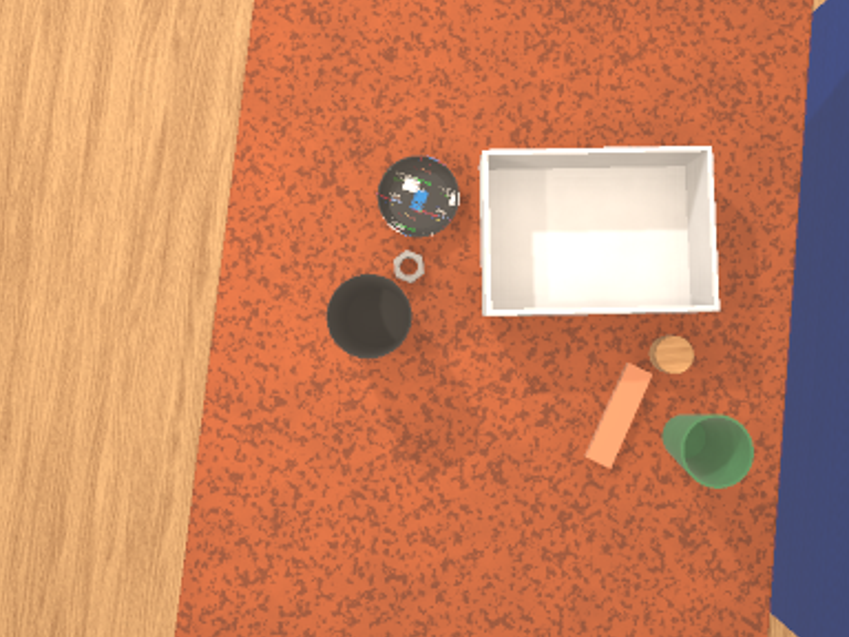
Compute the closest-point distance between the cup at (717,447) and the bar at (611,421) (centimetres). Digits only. 3.7
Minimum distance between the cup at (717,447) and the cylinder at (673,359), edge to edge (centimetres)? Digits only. 4.5
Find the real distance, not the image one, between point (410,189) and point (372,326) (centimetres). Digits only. 16.2
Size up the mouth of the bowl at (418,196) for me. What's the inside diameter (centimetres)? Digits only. 9.0
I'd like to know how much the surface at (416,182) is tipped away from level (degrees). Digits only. 1
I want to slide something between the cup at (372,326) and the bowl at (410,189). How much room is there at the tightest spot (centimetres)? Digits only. 6.0
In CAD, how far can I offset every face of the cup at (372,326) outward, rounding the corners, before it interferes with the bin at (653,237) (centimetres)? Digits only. 7.7
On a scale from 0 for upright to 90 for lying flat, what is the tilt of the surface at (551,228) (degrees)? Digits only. 90
